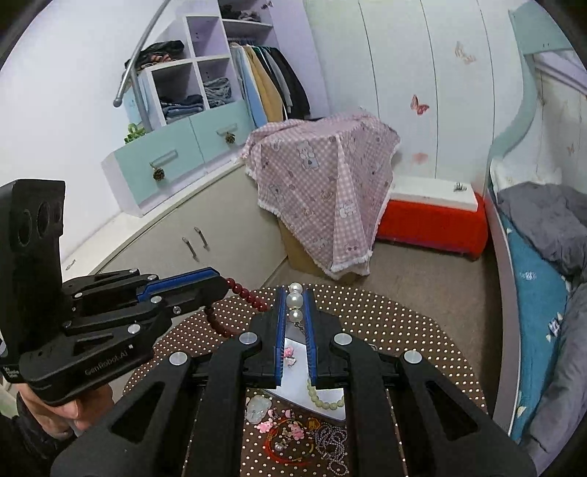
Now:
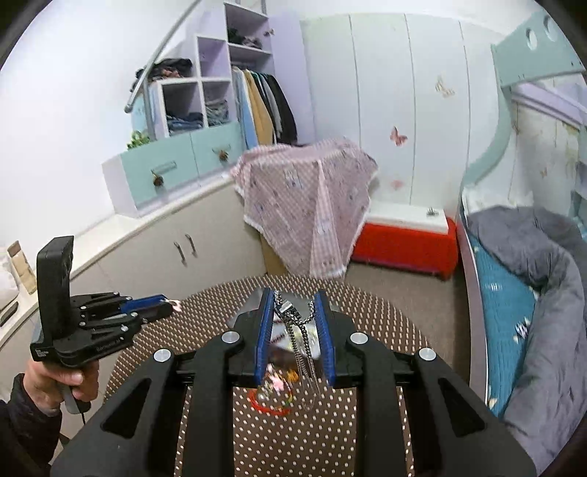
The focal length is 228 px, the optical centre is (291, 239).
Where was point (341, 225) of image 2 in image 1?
[364, 204]
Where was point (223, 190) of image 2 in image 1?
[233, 174]
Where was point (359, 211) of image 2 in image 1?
[383, 187]
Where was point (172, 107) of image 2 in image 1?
[167, 93]
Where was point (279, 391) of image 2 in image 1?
[299, 439]
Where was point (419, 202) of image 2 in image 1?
[445, 177]
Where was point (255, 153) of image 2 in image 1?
[264, 131]
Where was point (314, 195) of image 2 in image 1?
[334, 174]
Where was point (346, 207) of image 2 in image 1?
[368, 184]
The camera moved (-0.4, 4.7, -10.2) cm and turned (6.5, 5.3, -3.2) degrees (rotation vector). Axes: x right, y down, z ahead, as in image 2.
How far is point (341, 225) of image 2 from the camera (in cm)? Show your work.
Same point in image 1: (364, 204)
Lens distortion: small
With the camera's turn undone = (364, 204) rotated by (-6.5, -5.3, 3.2) degrees = (342, 234)
Disparity in y = 234 − 225 = 9 px, too small to triangulate
Depth ≈ 112.9 cm
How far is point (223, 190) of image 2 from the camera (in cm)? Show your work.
Same point in image 1: (233, 174)
Lens distortion: small
With the camera's turn undone = (233, 174) rotated by (-6.5, -5.3, 3.2) degrees = (215, 196)
Disparity in x = 215 − 223 = -8 px, too small to triangulate
Depth ≈ 108.9 cm
